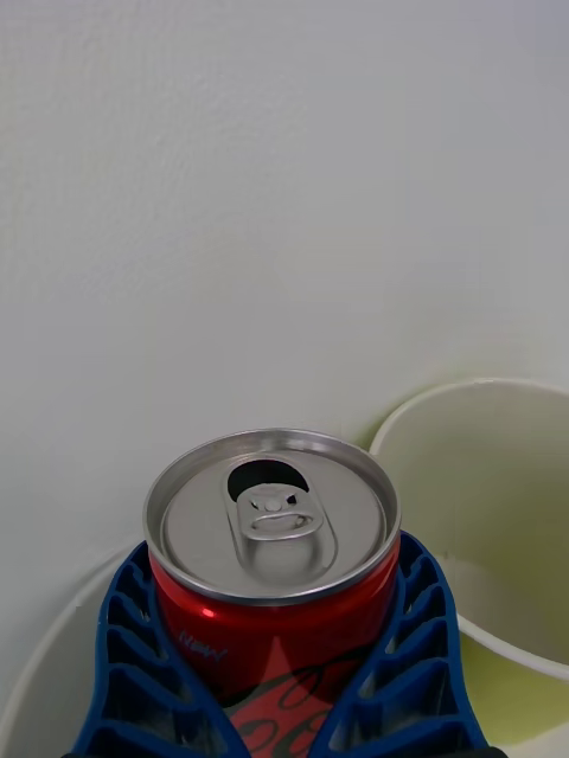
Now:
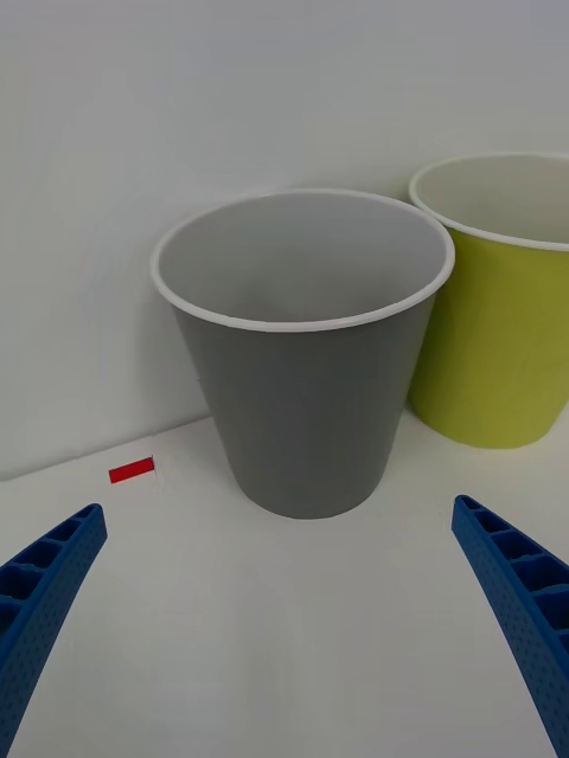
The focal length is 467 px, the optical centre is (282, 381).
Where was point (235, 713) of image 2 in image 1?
out of view
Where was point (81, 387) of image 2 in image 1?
out of view
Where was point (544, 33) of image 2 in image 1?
[497, 258]
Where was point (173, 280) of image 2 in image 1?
out of view
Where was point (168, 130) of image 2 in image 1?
out of view
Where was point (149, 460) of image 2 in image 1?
out of view
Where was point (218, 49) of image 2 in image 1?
[49, 414]
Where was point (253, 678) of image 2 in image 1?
out of view
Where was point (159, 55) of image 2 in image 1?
out of view
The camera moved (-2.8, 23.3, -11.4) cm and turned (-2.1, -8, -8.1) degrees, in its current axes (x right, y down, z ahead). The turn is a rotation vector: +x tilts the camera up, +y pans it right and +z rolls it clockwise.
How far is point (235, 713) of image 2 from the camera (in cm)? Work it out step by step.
Match in image 1: out of view, so can't triangulate
Depth by eye ~ 30.8 cm
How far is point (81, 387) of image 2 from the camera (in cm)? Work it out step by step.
Match in image 1: out of view, so can't triangulate
Depth by eye ~ 44.1 cm
